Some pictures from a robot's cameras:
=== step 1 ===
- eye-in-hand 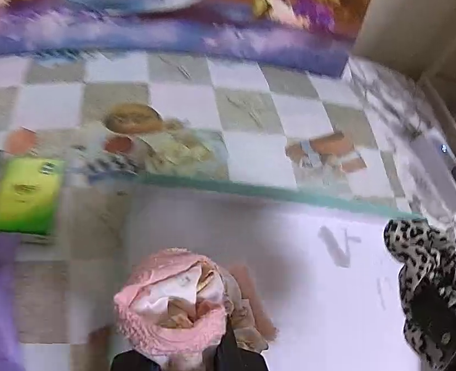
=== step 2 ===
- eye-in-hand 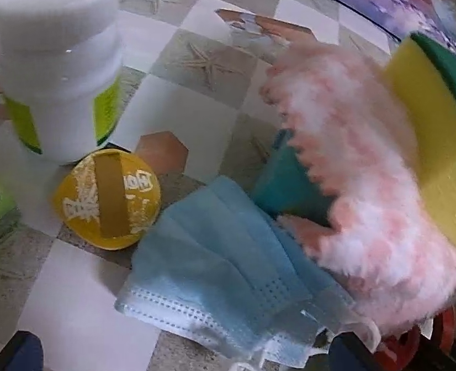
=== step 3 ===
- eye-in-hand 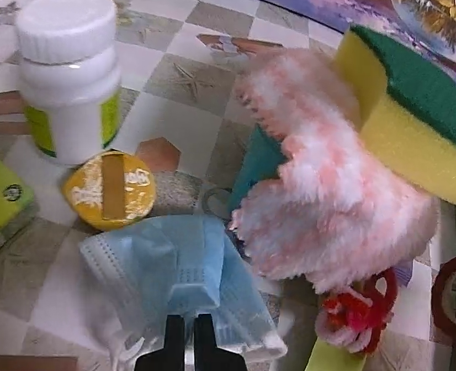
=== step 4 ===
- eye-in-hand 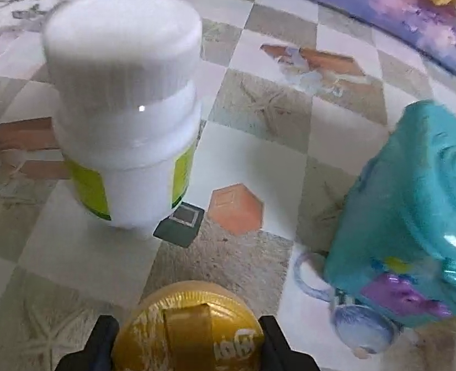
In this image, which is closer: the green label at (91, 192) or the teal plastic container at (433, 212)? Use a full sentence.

Comparing the green label at (91, 192) and the teal plastic container at (433, 212), the smaller distance from the camera belongs to the teal plastic container.

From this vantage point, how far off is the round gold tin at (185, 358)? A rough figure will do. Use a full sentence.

The camera is separated from the round gold tin at (185, 358) by 94 millimeters.

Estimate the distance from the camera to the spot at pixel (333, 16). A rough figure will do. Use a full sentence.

The spot at pixel (333, 16) is at a depth of 336 millimeters.

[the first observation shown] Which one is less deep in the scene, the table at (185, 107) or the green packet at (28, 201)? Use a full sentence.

Between the table at (185, 107) and the green packet at (28, 201), the lens is nearest to the green packet.

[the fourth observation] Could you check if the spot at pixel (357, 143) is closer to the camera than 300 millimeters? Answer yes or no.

yes

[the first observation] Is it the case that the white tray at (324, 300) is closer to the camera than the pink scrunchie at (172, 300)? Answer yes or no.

no

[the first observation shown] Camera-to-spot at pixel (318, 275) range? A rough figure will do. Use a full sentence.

The camera is separated from the spot at pixel (318, 275) by 275 millimeters.

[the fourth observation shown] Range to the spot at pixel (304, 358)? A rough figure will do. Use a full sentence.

From where the picture was taken, the spot at pixel (304, 358) is about 89 millimeters away.

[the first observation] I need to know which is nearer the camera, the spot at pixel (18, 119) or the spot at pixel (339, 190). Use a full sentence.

Depth-wise, of the spot at pixel (18, 119) and the spot at pixel (339, 190), the nearer is the spot at pixel (18, 119).

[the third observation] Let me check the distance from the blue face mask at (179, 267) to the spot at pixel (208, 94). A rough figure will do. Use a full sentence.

The distance separating the blue face mask at (179, 267) and the spot at pixel (208, 94) is roughly 169 millimeters.

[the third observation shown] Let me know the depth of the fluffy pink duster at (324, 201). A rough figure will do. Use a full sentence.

The fluffy pink duster at (324, 201) appears at a camera distance of 115 millimeters.

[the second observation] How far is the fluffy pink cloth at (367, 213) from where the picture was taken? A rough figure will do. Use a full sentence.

Seen from the camera, the fluffy pink cloth at (367, 213) lies at a depth of 78 millimeters.

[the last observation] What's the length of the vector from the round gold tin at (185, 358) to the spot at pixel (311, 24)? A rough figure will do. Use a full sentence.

Between the round gold tin at (185, 358) and the spot at pixel (311, 24), the distance is 325 millimeters.

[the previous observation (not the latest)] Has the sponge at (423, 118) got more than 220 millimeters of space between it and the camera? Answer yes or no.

no

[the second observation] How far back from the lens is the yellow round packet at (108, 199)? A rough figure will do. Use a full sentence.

The scene depth at the yellow round packet at (108, 199) is 154 millimeters.

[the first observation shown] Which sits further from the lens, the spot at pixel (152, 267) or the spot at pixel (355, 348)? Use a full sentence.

Of the spot at pixel (355, 348) and the spot at pixel (152, 267), the more distant from the viewpoint is the spot at pixel (355, 348).

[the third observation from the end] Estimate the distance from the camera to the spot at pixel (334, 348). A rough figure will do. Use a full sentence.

The spot at pixel (334, 348) lies at roughly 100 millimeters from the camera.

